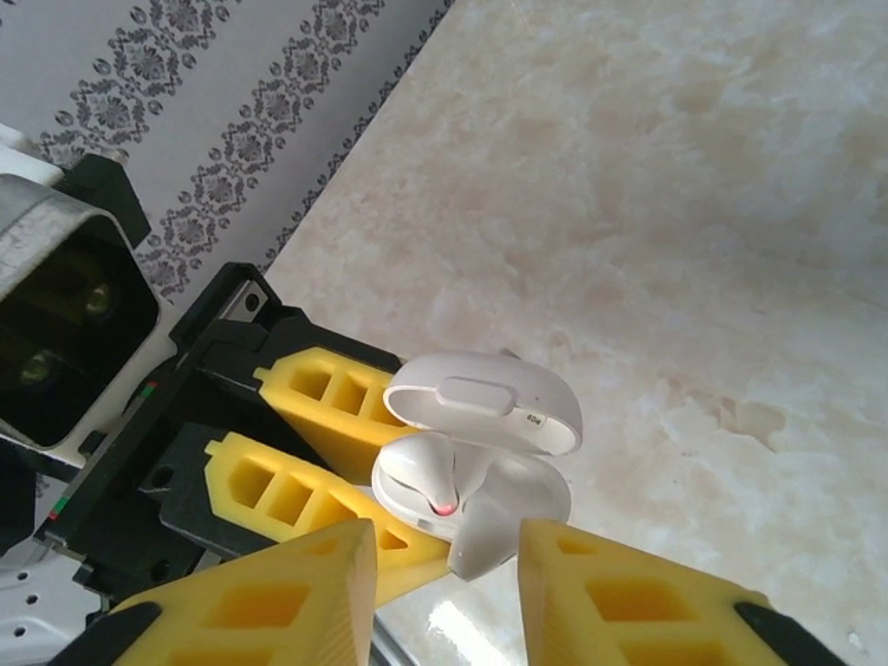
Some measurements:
Which way, up or down in the wrist camera picture, should the jaws move so they point straight at the pale charging case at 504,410? Answer in a sentence.
Answer:
In the wrist camera image, pointing straight at the pale charging case requires the gripper to move up.
What left-right shift would put the TCP in line with the pale charging case? Answer in a sentence.
Answer:
The arm's lateral step to align the jaws with the pale charging case is 1.2cm right.
Sideways, where's the earbud at 418,461 compared to the fingertips? Answer in a sentence.
Answer:
The side-to-side move that centers the gripper on the earbud at 418,461 is 0.6cm left.
How far in the gripper's pointing direction does the pale charging case lie beyond the fingertips? Answer in a sentence.
Answer:
For the fingertips to be even with the pale charging case, the arm must advance 2.5cm.
How far does the hand need to go straight ahead to be even with the earbud at 418,461? Answer in a sentence.
Answer:
Depth-wise, along the approach, the earbud at 418,461 lies in front of the fingers by 2.4cm.
